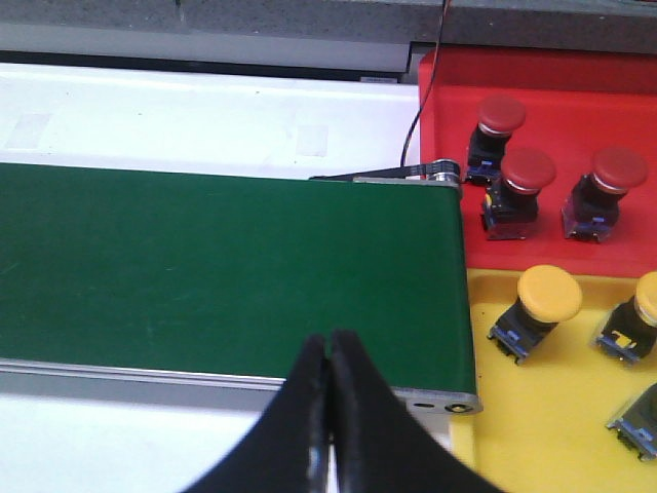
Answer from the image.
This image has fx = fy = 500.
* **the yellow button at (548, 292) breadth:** 3.7 cm.
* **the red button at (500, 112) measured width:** 3.5 cm.
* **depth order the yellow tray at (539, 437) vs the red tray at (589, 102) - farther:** The red tray.
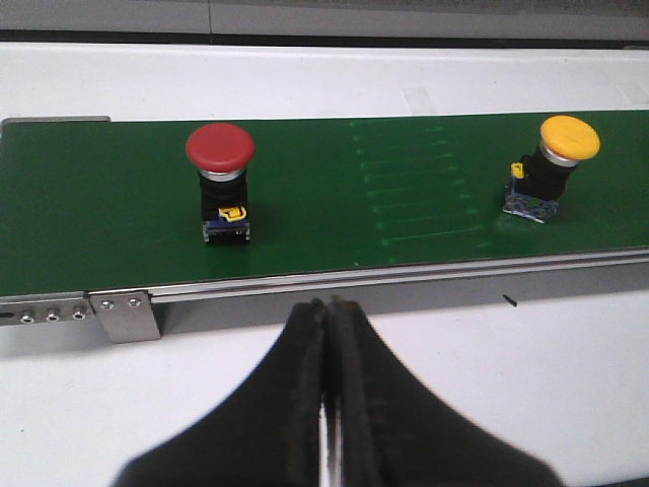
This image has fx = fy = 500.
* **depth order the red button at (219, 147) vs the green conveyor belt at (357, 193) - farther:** The green conveyor belt.
